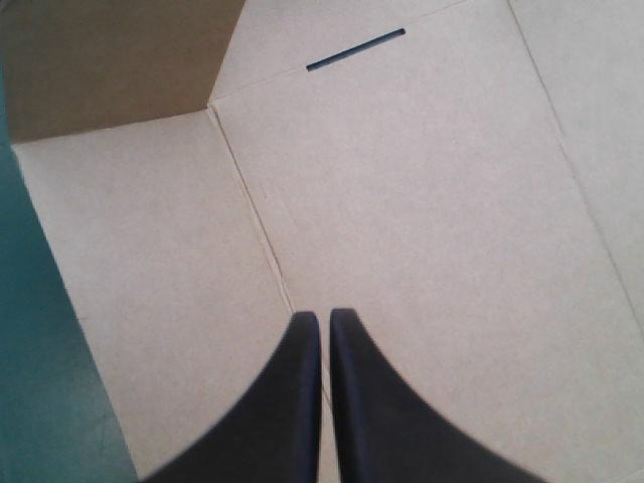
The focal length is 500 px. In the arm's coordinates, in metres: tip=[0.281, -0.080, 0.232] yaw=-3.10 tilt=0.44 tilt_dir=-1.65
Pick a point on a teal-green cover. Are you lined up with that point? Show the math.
Teal-green cover: at (61, 435)
Going straight down, the gripper lands at: (304, 293)
Error right in the image ~ -0.136 m
Error up in the image ~ -0.073 m
Image right, in the arm's axes = (cos(yaw), sin(yaw)) = (cos(-3.10), sin(-3.10)) = (-0.999, -0.042)
Image up, in the arm's axes = (-sin(yaw), cos(yaw)) = (0.042, -0.999)
Move = error right * image right + error up * image up = -0.136 * (-0.999, -0.042) + (-0.073) * (0.042, -0.999) = (0.133, 0.079) m
Goal = tip + move = (0.281, -0.080) + (0.133, 0.079) = (0.414, -0.001) m
Length of the move = sqrt(0.133**2 + 0.079**2) = 0.155 m
Lined up (within 0.02 m)? 0.155 >= 0.02, so no
